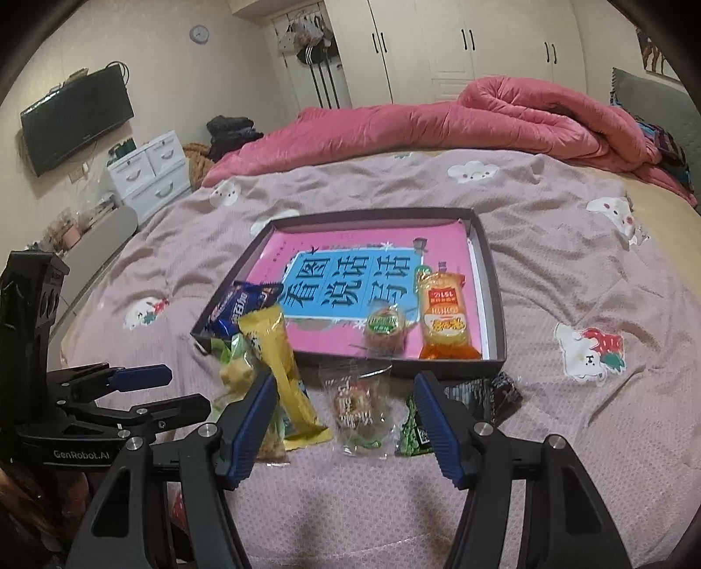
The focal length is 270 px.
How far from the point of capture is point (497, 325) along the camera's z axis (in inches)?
7.91

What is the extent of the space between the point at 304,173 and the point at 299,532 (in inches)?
23.74

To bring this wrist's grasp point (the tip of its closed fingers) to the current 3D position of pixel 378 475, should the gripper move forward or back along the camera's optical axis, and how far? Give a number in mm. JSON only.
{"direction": "forward", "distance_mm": 30}

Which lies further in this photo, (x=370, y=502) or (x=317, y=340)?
(x=317, y=340)

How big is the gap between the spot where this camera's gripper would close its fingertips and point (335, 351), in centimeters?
11.2

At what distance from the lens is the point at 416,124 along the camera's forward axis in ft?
1.930

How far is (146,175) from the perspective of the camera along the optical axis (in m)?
1.071

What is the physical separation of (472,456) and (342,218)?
1.155 ft

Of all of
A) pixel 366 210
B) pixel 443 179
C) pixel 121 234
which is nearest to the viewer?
pixel 366 210

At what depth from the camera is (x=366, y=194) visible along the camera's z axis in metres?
0.428

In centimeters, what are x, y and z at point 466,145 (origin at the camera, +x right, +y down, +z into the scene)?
(32.2, -43.4, 58.2)

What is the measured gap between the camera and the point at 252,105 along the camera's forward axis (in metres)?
2.129

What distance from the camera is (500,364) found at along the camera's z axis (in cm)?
16.9

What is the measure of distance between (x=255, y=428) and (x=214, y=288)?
32.4cm

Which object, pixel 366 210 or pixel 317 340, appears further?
pixel 366 210

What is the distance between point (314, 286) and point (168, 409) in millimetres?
214

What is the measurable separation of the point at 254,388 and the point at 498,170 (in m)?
0.500

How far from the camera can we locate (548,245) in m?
0.247

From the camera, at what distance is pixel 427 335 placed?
7.90 inches

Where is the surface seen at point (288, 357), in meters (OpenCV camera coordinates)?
(-0.045, 0.039, 0.201)

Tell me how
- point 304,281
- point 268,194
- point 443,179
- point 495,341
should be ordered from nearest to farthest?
point 495,341 < point 304,281 < point 443,179 < point 268,194

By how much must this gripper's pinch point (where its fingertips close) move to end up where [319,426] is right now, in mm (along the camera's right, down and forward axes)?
(-22, 55, 62)

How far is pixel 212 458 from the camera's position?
0.065 meters

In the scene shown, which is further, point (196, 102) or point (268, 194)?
point (196, 102)

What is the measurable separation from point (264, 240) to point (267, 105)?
9.990ft

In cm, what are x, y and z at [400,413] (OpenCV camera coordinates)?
(4.1, 8.3, 19.4)

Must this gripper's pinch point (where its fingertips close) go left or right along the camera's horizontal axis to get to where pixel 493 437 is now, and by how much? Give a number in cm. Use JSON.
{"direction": "right", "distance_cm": 4.5}
